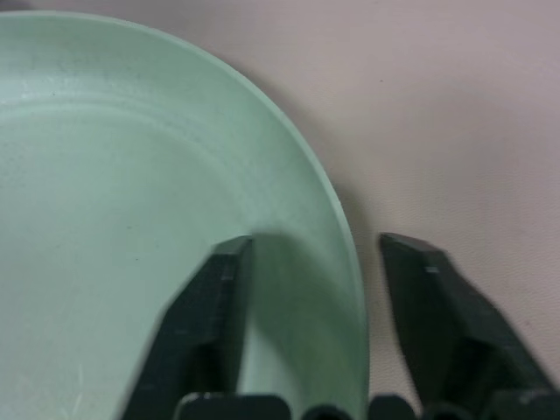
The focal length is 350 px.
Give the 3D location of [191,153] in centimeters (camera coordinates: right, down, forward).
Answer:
(-2.9, -2.0, 11.7)

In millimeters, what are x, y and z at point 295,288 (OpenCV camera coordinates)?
(6, 23, 105)

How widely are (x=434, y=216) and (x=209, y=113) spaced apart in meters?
0.081

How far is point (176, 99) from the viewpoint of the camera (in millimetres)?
115

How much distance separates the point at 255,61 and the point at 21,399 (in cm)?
13.2

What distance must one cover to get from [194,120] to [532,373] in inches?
4.30

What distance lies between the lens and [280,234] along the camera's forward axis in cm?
10.8

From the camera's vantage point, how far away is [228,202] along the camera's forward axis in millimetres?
115

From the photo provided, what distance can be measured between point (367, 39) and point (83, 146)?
109mm

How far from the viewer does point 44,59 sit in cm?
11.5

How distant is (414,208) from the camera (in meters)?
0.113

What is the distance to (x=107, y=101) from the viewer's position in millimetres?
121

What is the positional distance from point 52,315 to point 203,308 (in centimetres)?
7.0

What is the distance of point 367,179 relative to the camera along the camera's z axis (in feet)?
0.382

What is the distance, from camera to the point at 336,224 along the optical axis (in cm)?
9.6

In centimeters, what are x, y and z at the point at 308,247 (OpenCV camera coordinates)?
(1.0, 1.1, 10.2)

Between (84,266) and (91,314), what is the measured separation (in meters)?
0.016

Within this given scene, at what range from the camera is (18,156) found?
119 mm
